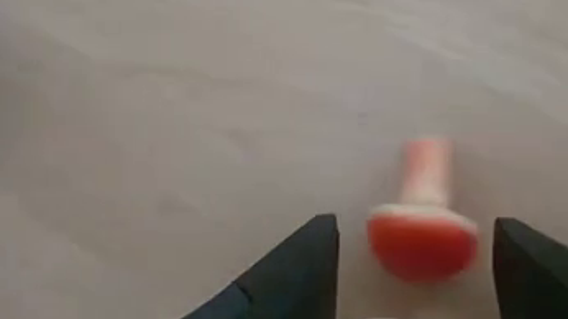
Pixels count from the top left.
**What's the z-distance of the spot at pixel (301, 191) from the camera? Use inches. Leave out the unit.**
6.0

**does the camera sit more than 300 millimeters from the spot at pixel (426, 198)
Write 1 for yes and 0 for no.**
0

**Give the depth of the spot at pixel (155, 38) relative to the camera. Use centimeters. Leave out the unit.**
16.7

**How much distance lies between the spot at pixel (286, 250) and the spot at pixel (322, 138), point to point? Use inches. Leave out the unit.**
2.7

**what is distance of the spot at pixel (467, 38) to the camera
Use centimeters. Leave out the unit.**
14.3

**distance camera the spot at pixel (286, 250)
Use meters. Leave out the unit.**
0.088

